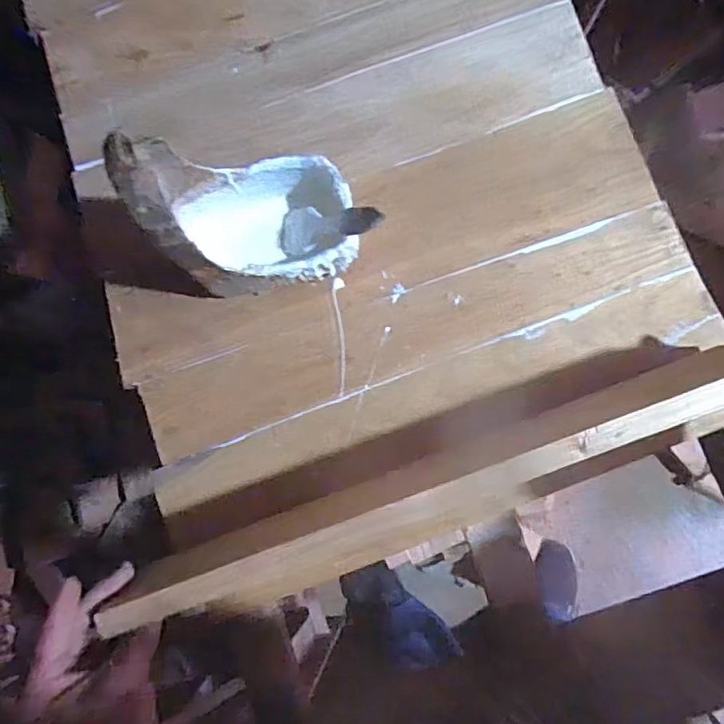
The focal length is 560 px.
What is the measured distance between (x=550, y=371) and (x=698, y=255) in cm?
76.3

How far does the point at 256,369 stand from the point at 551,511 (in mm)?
899

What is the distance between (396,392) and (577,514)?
0.87m

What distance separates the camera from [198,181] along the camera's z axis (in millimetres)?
495

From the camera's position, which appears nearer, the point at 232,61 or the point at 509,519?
the point at 509,519

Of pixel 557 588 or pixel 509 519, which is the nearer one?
pixel 509 519

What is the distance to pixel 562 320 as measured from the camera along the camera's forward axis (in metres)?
0.54

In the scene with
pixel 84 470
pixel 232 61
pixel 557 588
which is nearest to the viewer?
pixel 232 61

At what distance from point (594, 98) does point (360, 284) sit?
30.0 centimetres

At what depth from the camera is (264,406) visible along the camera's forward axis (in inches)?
22.07

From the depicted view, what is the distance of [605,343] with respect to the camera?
538 mm

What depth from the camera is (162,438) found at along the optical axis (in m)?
0.55

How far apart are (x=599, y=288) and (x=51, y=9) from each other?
0.66 m

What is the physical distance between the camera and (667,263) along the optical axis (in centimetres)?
54.0

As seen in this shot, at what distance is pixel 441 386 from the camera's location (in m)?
0.54

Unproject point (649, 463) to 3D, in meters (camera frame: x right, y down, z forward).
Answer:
(0.641, 0.225, 1.254)

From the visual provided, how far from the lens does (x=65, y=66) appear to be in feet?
2.02

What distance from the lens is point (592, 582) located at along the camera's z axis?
3.987ft

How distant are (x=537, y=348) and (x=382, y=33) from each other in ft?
1.25

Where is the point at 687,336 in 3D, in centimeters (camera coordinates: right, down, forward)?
(30.6, -2.4, 52.9)

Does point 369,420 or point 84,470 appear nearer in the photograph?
point 369,420

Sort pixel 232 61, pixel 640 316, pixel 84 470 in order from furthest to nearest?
pixel 84 470 > pixel 232 61 > pixel 640 316

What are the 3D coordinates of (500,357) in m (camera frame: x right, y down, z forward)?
(0.133, -0.004, 0.540)
